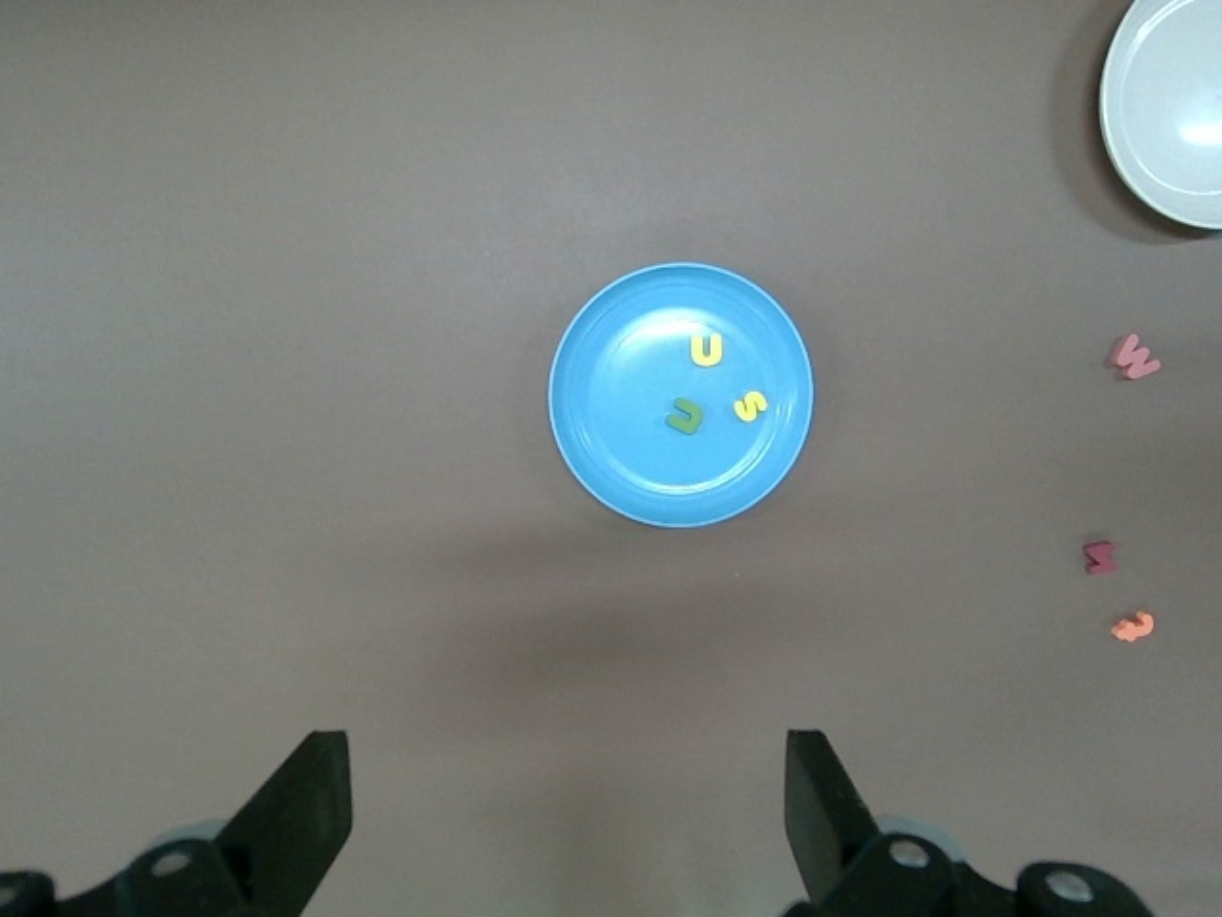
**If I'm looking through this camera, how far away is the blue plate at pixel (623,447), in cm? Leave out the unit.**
57.4

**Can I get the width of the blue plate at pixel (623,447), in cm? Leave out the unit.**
19.9

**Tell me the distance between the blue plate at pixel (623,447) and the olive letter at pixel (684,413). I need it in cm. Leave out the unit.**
5.4

